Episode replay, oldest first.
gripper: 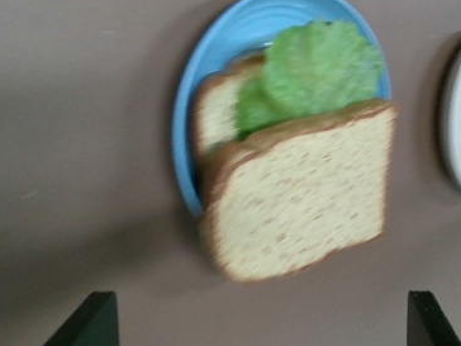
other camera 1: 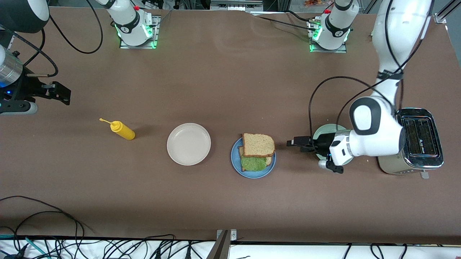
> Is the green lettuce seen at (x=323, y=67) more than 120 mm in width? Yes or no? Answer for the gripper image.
no
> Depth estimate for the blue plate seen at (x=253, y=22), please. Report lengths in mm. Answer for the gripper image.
345 mm.
